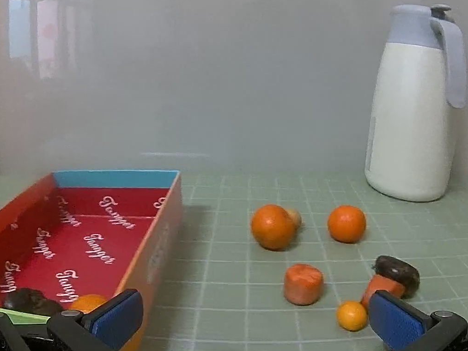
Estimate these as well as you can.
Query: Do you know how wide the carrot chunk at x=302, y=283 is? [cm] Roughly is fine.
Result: 3cm
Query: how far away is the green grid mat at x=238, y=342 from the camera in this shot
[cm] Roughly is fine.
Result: 22cm
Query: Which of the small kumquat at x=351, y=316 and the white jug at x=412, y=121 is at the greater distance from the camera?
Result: The white jug
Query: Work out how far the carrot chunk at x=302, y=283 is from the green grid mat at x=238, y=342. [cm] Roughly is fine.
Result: 7cm
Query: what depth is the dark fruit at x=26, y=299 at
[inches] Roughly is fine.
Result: 8in
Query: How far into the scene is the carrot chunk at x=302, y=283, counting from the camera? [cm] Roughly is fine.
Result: 25cm
